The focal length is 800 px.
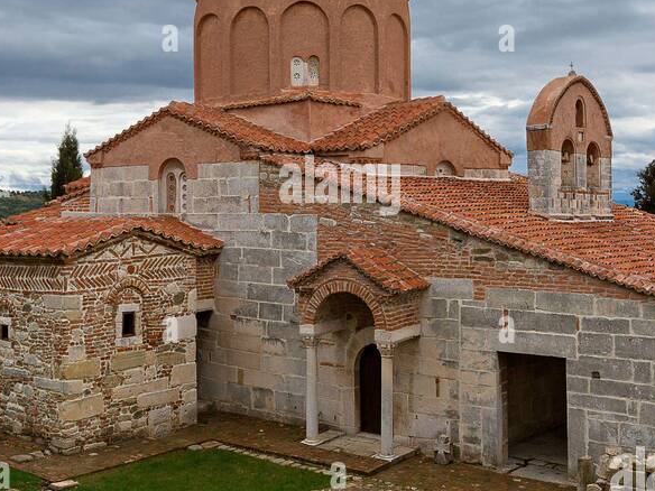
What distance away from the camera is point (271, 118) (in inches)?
698

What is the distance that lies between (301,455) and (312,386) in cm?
128

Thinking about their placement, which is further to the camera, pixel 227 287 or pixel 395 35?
pixel 395 35

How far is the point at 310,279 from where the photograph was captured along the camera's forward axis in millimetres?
13497

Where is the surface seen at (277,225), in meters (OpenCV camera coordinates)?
(-0.94, -0.38, 15.10)

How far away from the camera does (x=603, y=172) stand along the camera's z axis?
15472 mm

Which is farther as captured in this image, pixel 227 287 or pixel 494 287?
pixel 227 287

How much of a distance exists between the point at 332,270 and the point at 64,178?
2857cm

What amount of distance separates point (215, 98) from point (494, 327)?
10022 mm

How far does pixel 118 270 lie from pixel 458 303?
579 centimetres

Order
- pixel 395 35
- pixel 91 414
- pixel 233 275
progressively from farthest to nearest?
pixel 395 35 → pixel 233 275 → pixel 91 414

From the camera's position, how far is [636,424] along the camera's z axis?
10.9 metres

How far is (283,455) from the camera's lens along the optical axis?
1307 cm

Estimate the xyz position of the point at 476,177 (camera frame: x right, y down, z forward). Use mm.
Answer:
(3586, -1643, 19102)

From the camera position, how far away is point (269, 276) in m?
15.2

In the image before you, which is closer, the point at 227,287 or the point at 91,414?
the point at 91,414

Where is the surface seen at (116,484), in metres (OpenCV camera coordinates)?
(-3.09, 3.50, 11.72)

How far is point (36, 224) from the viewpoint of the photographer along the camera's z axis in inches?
655

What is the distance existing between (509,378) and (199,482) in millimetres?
5548

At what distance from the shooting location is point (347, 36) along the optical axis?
1865cm

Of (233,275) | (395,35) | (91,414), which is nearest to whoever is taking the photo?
(91,414)

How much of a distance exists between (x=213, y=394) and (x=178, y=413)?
166 centimetres

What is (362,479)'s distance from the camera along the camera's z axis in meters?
12.0
